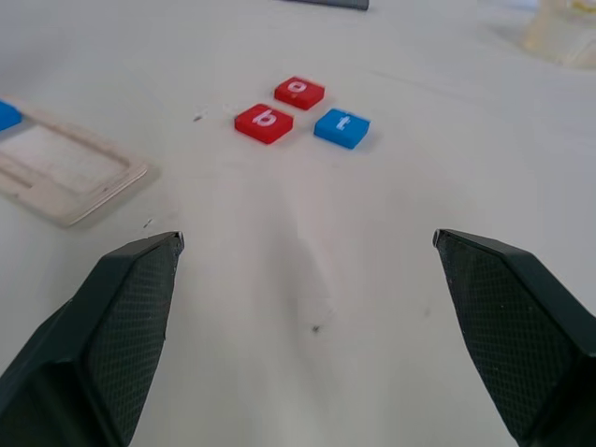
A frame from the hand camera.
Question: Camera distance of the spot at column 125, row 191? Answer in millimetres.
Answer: The camera is 212 mm from the spot at column 125, row 191.

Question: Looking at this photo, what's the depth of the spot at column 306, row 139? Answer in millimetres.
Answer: That's 274 mm.

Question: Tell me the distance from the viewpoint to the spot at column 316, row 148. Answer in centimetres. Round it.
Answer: Its depth is about 27 cm.

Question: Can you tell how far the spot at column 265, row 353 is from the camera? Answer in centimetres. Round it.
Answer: 15 cm from the camera.

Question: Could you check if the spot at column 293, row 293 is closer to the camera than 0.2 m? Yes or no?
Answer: Yes.

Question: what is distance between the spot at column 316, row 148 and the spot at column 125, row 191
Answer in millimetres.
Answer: I'd say 131 mm.

